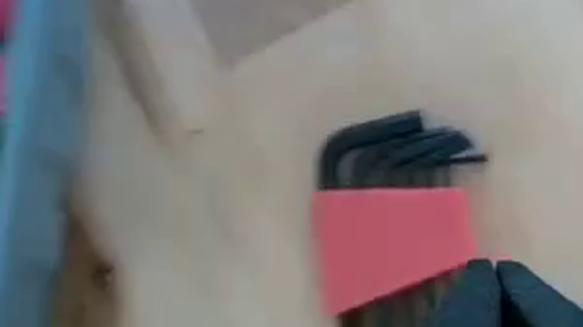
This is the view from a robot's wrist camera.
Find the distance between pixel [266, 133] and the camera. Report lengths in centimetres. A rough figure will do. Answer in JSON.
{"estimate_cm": 16}
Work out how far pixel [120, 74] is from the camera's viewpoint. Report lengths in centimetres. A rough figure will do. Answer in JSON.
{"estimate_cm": 18}
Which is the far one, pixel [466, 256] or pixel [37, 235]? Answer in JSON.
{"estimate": "pixel [37, 235]"}
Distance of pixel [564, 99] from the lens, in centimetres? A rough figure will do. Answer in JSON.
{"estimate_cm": 14}
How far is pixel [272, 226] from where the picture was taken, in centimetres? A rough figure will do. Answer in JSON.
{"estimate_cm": 15}
